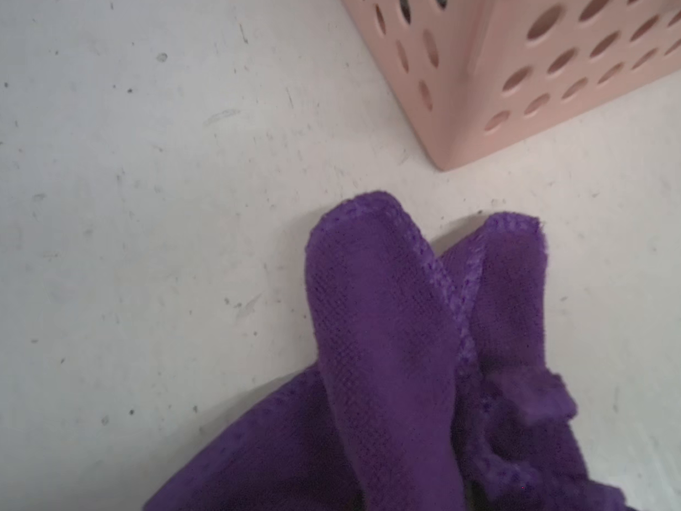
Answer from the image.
Prompt: How do pixel (150,131) and pixel (373,218) compare, which is closer to the camera?
Response: Depth-wise, of pixel (150,131) and pixel (373,218), the nearer is pixel (373,218).

Prompt: What's the distance to pixel (462,489) from the camera position? No need to be exact.
Response: The estimated depth of pixel (462,489) from the camera is 8 cm.

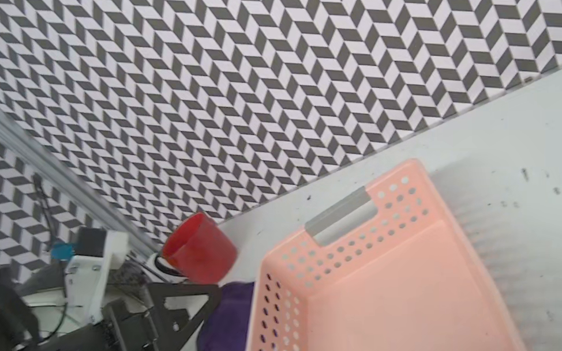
Prompt: How do pixel (374,109) and pixel (256,139) compare, which is closer to the camera?
Response: Depth-wise, of pixel (374,109) and pixel (256,139), the nearer is pixel (374,109).

Prompt: What's the distance to pixel (372,344) from the camera position? No need to be exact.
Response: The estimated depth of pixel (372,344) from the camera is 38 cm.

